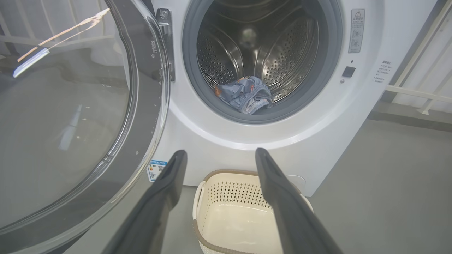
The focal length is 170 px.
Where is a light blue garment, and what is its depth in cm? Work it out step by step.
Position in the image: (245, 94)
Edge pixels: (240, 80), (249, 113)
Apparent span = √((249 − 240)² + (113 − 80)²) = 34 px
Physical span ≈ 9.0 cm
Distance = focal length × physical span ÷ apparent span = 170 × 9.0 ÷ 34 = 45.0 cm
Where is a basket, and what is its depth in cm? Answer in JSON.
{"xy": [234, 221], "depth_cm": 53.4}
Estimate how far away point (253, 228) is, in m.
0.523
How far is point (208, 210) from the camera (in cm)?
53.6
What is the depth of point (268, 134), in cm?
47.3
